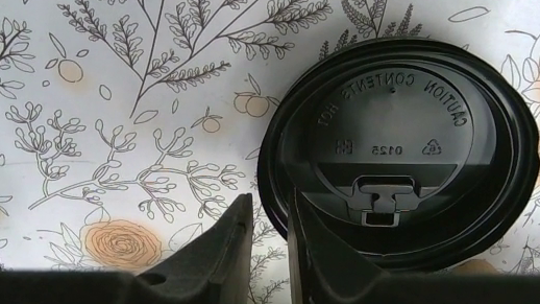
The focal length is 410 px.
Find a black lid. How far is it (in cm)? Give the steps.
Location: (409, 142)
Edges: (276, 111), (530, 192)
Apparent span = sqrt((530 - 276)^2 + (192 - 111)^2) = 267 px
Physical span: about 9.2 cm
Depth = focal length * physical span / apparent span = 410 * 9.2 / 267 = 14.1 cm
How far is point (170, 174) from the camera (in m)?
0.18
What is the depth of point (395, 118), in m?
0.14
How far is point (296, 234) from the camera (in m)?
0.10
